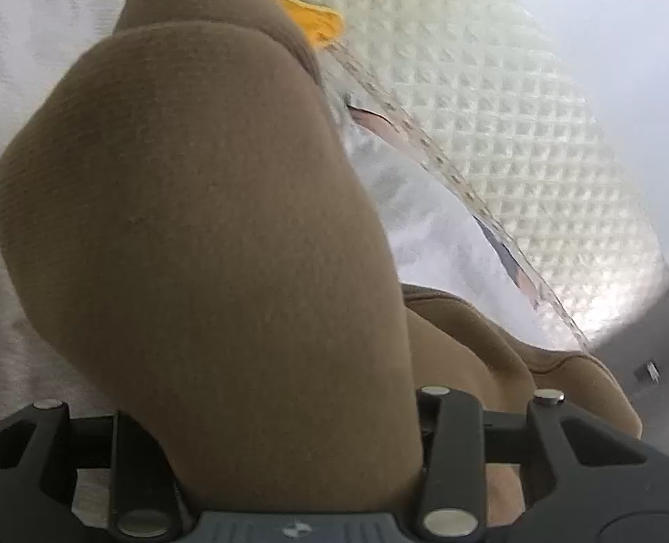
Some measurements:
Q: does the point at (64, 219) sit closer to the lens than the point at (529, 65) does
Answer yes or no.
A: yes
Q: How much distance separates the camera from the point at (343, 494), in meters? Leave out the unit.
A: 0.070
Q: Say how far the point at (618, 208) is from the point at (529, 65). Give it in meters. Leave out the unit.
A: 0.509
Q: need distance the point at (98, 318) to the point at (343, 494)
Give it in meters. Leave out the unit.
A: 0.043
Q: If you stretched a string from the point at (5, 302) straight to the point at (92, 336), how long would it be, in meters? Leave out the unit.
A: 0.262
